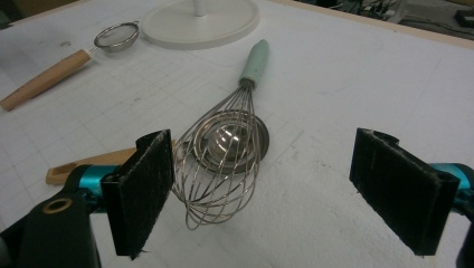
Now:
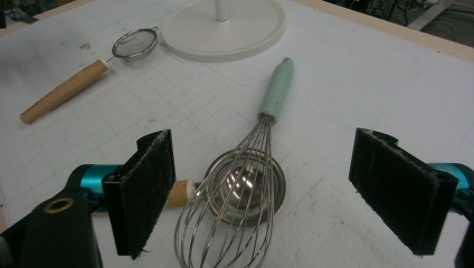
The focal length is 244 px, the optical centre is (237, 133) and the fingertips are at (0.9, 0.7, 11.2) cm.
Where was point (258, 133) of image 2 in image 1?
[240, 97]
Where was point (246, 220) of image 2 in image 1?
[234, 169]
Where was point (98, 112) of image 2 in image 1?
[82, 96]
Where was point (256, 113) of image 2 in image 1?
[237, 86]
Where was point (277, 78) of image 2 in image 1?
[255, 54]
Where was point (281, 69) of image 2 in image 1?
[257, 48]
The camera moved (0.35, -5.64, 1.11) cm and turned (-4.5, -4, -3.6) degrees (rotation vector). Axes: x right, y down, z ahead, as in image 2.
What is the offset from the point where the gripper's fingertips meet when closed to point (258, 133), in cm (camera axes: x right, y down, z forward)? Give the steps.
In image 1: (240, 97)
Lens distortion: small
With the camera's turn undone = (240, 97) rotated by (4.5, 4, 3.6) degrees = (260, 78)
Shift in y = 78 - 133 = -55 px
Pixels from centre = 78 - 133 = -55 px
Depth = (focal length * move down - pixels from centre * move ahead) / shift = (244 * (-5.64) - (-55) * 1.11) / (-55) = (-1376.16 - (-61.05)) / (-55) = -1315.11 / (-55) = 23.9 cm
Right of the camera = (x - centre x) * depth / focal length = (258 - 237) * 23.9 / 244 = 2.1 cm
Down from the camera = (y - centre y) * depth / focal length = (133 - 133) * 23.9 / 244 = 0.0 cm
From the fingertips = (right, down, depth) - fingertips = (2.1, 0.0, 23.9) - (0.9, 0.7, 11.2) = (1.2, -0.7, 12.7) cm
Is that point where the fingertips would close? no
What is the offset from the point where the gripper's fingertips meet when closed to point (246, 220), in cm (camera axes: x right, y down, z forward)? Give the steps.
In image 1: (234, 169)
Lens distortion: small
With the camera's turn undone = (234, 169) rotated by (4.5, 4, 3.6) degrees = (249, 150)
Shift in y = 150 - 220 = -70 px
Pixels from centre = 150 - 133 = 17 px
Depth = (focal length * move down - pixels from centre * move ahead) / shift = (244 * (-5.64) - 17 * 1.11) / (-70) = (-1376.16 - 18.87) / (-70) = -1395.03 / (-70) = 19.9 cm
Right of the camera = (x - centre x) * depth / focal length = (246 - 237) * 19.9 / 244 = 0.7 cm
Down from the camera = (y - centre y) * depth / focal length = (220 - 133) * 19.9 / 244 = 7.1 cm
From the fingertips = (right, down, depth) - fingertips = (0.7, 7.1, 19.9) - (0.9, 0.7, 11.2) = (-0.2, 6.4, 8.7) cm
Is that point where the fingertips would close? no
